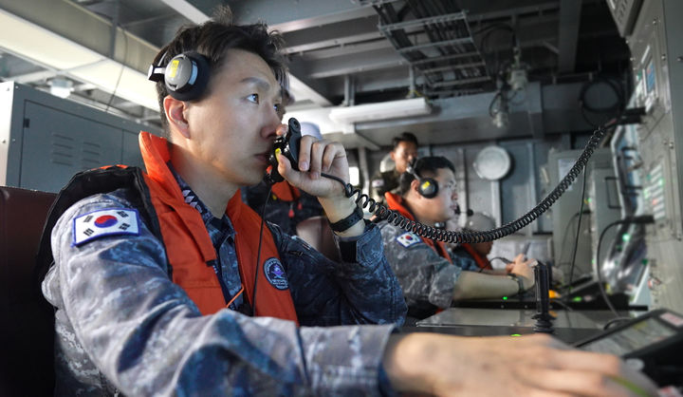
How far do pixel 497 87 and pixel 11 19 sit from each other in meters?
3.88

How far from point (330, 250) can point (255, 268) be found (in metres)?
0.33

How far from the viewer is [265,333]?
50 cm

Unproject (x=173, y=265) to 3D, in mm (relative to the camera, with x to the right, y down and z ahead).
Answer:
(-295, 117, 838)

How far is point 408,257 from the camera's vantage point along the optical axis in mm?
2092

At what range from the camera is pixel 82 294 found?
0.63 meters

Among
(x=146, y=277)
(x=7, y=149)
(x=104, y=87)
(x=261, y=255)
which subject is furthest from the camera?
(x=104, y=87)

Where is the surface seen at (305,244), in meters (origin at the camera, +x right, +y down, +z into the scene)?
(-0.10, 0.13, 1.34)

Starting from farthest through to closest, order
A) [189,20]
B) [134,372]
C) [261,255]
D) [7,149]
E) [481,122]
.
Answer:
[481,122]
[189,20]
[7,149]
[261,255]
[134,372]

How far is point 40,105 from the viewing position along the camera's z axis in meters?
1.70

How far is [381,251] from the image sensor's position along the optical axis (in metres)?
1.21

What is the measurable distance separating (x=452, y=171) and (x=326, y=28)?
1869mm

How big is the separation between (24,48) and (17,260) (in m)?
2.92

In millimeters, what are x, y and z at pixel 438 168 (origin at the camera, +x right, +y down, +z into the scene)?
(536, -165, 2635)

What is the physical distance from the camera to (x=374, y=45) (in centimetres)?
419

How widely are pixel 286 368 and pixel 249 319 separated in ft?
0.23

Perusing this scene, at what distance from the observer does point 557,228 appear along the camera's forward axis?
4.38 metres

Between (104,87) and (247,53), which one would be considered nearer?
(247,53)

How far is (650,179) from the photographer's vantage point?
1875 millimetres

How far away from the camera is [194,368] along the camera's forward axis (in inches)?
19.4

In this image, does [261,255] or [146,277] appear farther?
[261,255]

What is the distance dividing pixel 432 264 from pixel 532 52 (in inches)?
140

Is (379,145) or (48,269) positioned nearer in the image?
(48,269)
